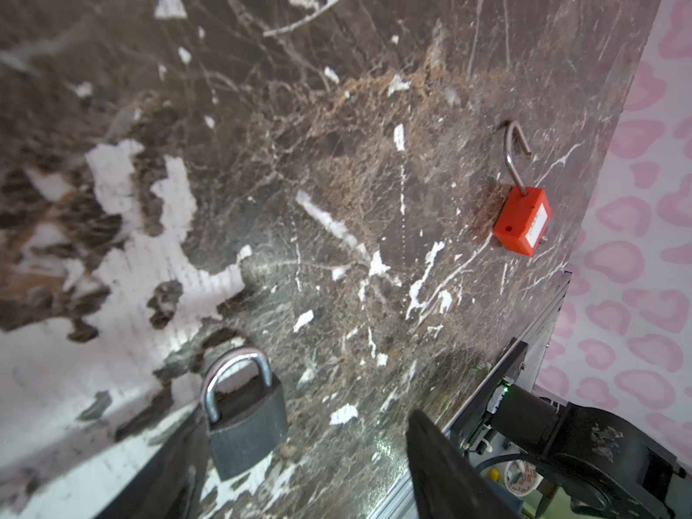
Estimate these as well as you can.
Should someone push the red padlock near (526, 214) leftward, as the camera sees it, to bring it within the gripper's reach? yes
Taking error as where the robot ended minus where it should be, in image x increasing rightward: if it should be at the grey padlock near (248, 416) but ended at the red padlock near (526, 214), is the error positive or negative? positive
